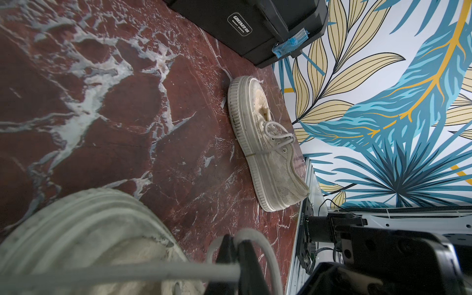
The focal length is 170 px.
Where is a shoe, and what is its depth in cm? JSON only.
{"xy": [266, 141], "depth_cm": 28.9}
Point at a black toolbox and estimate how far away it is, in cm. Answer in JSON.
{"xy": [251, 25], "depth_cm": 29.0}
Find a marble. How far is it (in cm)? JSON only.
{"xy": [117, 77], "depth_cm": 16.0}
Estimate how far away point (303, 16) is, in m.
0.300
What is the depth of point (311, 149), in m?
0.712
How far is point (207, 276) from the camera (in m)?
0.066
